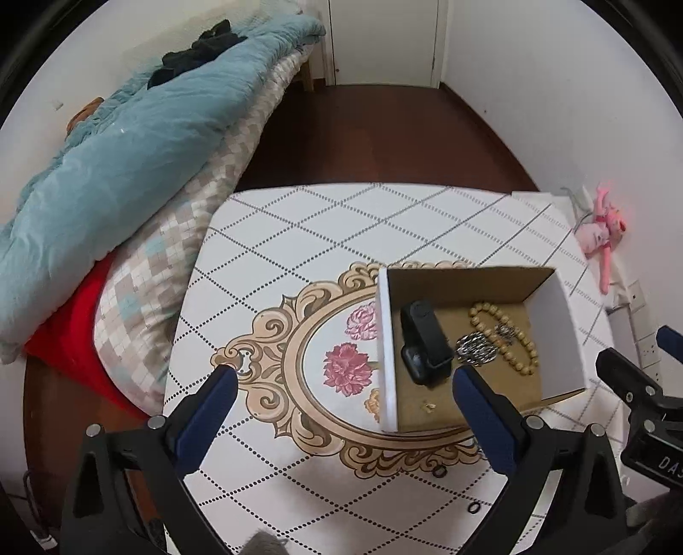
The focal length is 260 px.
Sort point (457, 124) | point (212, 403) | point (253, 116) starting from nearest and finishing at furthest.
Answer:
point (212, 403) → point (253, 116) → point (457, 124)

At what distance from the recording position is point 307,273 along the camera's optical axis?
277 millimetres

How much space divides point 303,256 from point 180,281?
18.2 cm

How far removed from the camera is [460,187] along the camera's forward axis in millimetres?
980

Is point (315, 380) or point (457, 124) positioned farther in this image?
point (457, 124)

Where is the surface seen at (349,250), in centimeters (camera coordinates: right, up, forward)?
(0.7, 4.4, 28.8)

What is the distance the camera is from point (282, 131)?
1239 mm

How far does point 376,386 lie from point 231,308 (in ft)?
0.551

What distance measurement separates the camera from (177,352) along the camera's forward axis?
0.237m

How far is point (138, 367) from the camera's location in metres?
0.229

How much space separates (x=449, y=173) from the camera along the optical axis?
102.4 centimetres

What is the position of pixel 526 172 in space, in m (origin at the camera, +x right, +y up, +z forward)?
(0.859, 0.552, 0.917)

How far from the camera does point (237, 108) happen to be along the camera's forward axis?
1.273 feet

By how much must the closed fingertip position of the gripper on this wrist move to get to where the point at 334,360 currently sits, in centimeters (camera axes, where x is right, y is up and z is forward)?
(-0.8, -2.9, 10.2)

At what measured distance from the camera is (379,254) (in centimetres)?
28.5

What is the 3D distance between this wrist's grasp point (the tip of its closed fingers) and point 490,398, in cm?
7.5

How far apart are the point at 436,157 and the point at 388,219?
3.353ft

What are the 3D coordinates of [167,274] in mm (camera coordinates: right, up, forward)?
(-234, 21, 292)

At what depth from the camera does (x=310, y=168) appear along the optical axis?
41.34 inches

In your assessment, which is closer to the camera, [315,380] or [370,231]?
[315,380]

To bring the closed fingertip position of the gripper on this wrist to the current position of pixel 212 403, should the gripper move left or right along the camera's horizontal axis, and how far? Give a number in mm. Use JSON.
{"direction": "left", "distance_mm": 50}

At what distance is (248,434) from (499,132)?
5.268 feet

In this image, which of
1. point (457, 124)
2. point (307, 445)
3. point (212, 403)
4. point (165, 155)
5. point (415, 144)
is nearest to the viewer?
point (212, 403)

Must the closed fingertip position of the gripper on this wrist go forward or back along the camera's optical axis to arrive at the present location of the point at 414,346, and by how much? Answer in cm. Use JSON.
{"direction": "forward", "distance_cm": 7.9}

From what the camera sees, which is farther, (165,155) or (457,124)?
(457,124)

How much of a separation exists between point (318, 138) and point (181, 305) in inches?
46.73

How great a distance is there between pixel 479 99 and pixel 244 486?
1.900m
